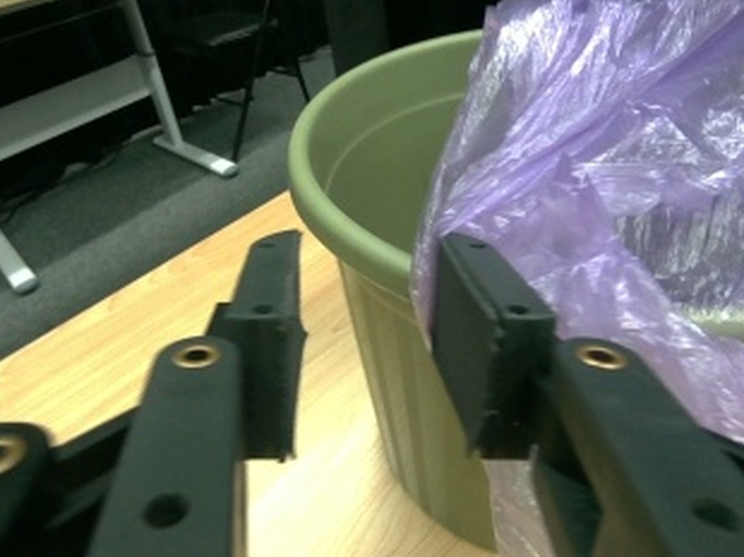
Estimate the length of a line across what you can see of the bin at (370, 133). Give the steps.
Physical span: about 22.4 cm
Edge pixels: (384, 56), (394, 473)
Span in pixels = sqrt((394 - 384)^2 + (473 - 56)^2) = 417 px
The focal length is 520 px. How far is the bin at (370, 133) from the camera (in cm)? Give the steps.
Distance = focal length * physical span / span in pixels = 520 * 22.4 / 417 = 27.9 cm
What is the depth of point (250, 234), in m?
0.508
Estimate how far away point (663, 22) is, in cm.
14.9
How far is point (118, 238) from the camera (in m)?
1.698
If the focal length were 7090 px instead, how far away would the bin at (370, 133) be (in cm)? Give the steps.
Distance = focal length * physical span / span in pixels = 7090 * 22.4 / 417 = 380.9 cm
